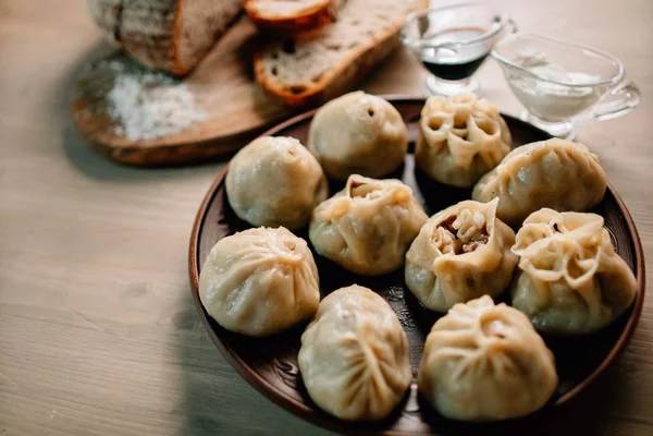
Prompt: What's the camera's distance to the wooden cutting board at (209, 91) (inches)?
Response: 29.9

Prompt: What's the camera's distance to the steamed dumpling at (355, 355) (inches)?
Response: 19.6

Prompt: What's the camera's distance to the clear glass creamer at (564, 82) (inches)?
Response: 24.8

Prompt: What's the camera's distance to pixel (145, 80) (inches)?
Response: 30.4

